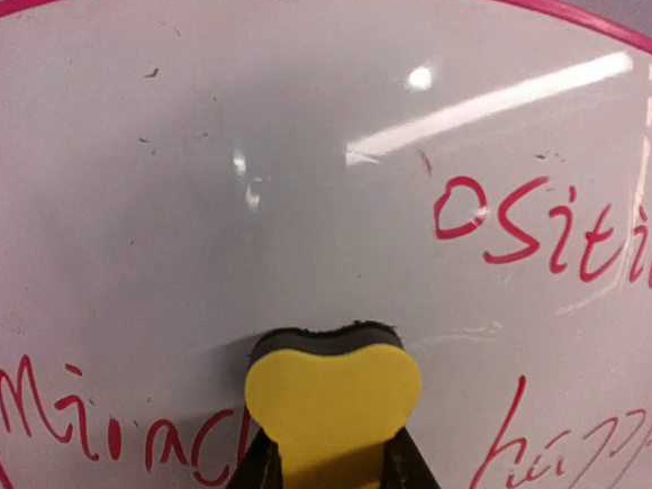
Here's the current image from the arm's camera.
camera range to the yellow eraser at <331, 395> - 76 mm.
Distance (the surface at <586, 148>, the yellow eraser at <331, 395>) - 93 mm.
depth reading for the surface at <586, 148> - 88 mm.
